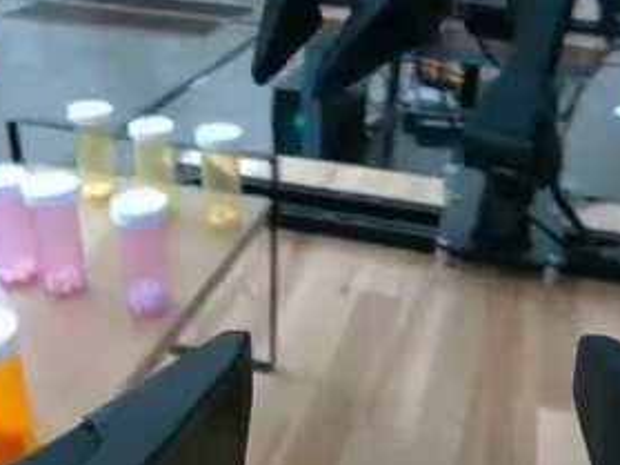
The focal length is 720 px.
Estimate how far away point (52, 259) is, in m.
0.376
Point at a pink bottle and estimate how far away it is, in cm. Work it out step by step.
Location: (50, 185)
Opposite edges: (49, 171), (59, 295)
Size in pixels = √((59 − 49)² + (295 − 171)²) = 124 px
Actual size ≈ 6.6 cm
Depth = focal length × actual size / size in pixels = 720 × 6.6 / 124 = 38.3 cm
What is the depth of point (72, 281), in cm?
38.5
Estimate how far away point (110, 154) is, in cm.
45.9
